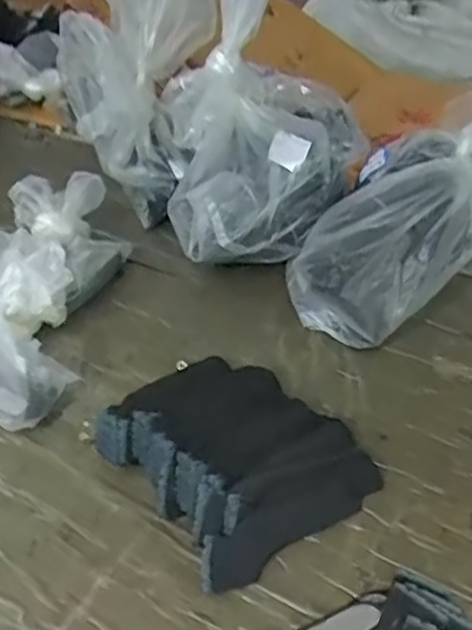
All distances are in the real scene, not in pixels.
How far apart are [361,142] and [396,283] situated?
0.521ft

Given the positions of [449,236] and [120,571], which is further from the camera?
[449,236]

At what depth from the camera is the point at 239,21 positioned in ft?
1.894

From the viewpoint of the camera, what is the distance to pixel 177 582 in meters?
0.418

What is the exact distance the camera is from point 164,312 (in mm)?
632

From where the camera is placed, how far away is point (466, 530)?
1.423 feet

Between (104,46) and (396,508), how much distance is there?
1.461ft

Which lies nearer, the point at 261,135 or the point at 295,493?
the point at 295,493

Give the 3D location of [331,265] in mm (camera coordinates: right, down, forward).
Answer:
(75, -38, 516)

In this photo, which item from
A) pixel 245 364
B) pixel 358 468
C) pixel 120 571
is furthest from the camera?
pixel 245 364

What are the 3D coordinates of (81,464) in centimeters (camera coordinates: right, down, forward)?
(-11.7, 11.4, 49.8)

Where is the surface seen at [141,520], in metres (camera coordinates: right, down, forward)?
(-0.066, 0.144, 0.455)

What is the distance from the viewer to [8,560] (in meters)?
0.438

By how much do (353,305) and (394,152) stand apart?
0.200m

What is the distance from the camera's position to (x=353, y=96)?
3.188 feet

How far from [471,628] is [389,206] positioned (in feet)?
1.107

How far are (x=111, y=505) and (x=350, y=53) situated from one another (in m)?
0.766

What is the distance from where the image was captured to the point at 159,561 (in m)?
0.429

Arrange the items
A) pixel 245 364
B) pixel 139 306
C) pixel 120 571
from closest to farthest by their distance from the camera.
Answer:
pixel 120 571
pixel 245 364
pixel 139 306

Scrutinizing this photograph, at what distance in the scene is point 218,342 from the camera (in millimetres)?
592

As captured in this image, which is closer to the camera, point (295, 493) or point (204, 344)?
point (295, 493)

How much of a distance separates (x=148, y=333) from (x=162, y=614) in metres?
0.270

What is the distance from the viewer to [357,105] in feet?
3.212
